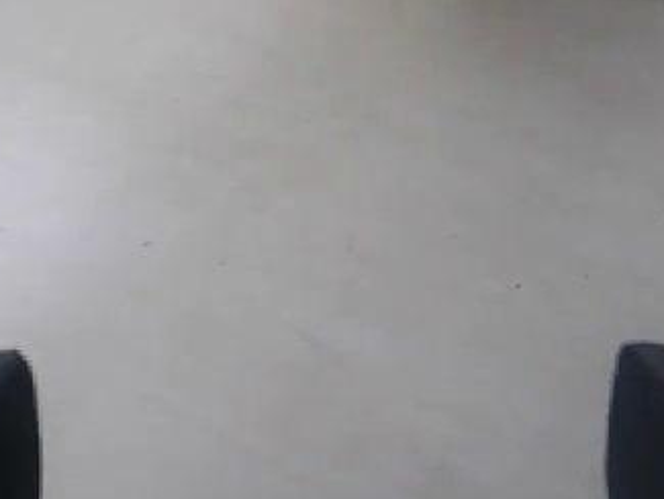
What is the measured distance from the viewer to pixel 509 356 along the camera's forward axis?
0.440 meters

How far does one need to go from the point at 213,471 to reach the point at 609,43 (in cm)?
29.1

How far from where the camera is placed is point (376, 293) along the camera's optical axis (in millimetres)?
461

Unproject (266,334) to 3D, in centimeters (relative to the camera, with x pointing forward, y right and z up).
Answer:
(45.7, -2.9, -3.8)

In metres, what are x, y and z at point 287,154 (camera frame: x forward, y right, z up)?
(0.504, -0.023, 0.048)

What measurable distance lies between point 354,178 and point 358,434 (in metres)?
0.127

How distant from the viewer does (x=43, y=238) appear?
0.496 m

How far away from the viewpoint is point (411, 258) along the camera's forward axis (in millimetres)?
468

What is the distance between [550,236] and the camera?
0.466 m

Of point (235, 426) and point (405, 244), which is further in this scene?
point (405, 244)

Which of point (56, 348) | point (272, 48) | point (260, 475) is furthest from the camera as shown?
point (272, 48)

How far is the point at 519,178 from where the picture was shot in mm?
483

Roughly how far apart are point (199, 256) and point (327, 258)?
0.062 metres

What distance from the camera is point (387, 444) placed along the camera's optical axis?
1.400 feet

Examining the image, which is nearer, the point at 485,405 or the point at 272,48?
the point at 485,405

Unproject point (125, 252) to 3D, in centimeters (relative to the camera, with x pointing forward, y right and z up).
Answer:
(48.7, -9.9, -0.1)

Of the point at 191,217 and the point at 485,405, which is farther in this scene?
the point at 191,217

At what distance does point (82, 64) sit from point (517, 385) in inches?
11.54

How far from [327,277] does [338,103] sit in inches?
3.99

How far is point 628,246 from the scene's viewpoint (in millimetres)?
459

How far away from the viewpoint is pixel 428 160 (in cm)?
49.3

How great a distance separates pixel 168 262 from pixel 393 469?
0.144 metres

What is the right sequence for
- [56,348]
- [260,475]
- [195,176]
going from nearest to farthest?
[260,475]
[56,348]
[195,176]
